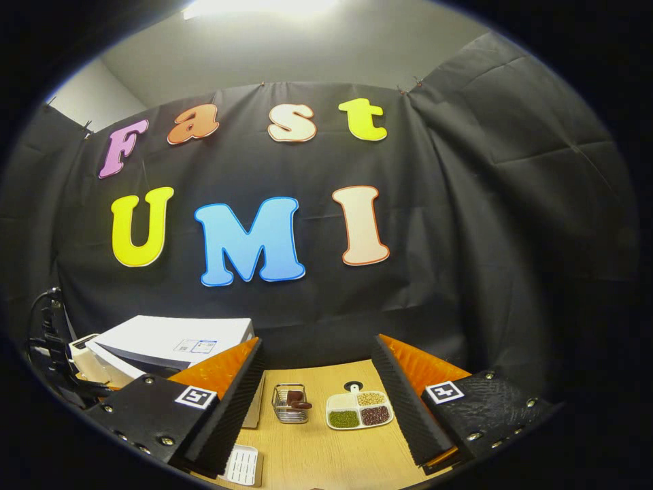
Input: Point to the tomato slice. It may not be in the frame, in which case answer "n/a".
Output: n/a
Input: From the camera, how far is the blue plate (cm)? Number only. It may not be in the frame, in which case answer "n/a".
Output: n/a
